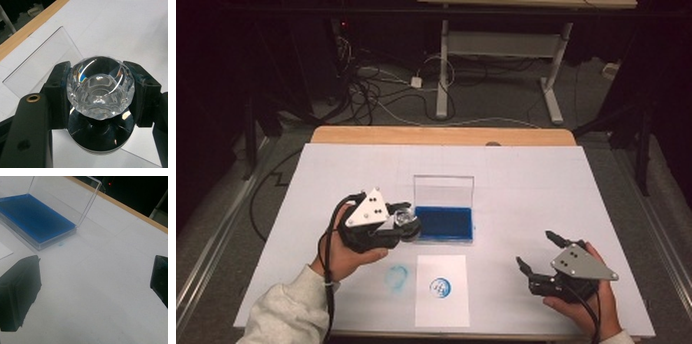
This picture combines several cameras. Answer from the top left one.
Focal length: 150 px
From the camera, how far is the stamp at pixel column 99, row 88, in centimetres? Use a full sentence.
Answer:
The camera sees the stamp at pixel column 99, row 88 at a depth of 9.4 cm.
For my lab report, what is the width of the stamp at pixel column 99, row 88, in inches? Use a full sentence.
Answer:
The true width of the stamp at pixel column 99, row 88 is 1.3 in.
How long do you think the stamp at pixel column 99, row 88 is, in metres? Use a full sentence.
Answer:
Judging from the image, the stamp at pixel column 99, row 88 is about 0.064 m long.
